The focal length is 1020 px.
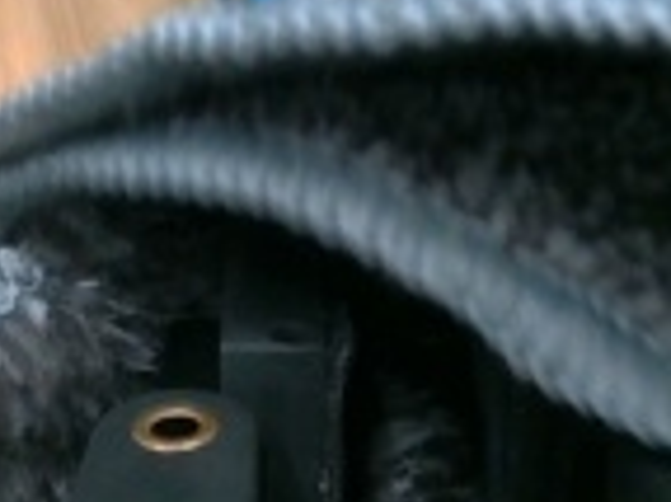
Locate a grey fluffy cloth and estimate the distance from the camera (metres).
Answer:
(612, 138), 0.072 metres

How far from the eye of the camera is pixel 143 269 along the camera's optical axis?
0.092 meters

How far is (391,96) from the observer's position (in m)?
0.076

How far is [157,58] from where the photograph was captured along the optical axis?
80 mm

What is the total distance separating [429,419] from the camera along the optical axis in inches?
3.39

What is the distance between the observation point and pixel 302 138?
3.09 inches

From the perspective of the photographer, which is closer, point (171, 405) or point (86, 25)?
point (171, 405)

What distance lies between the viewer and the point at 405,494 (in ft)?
0.279

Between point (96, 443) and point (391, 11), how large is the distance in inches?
1.41

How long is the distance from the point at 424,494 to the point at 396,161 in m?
0.028

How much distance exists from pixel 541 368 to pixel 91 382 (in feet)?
0.135

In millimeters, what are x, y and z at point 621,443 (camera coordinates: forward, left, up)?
(72, -20, -13)

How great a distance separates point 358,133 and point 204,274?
0.023 meters

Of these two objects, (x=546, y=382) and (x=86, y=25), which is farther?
(x=86, y=25)

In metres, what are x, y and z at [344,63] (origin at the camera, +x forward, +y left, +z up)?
(0.076, -0.001, 0.014)

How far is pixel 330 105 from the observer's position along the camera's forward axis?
0.078m

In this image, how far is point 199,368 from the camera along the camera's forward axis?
84 millimetres
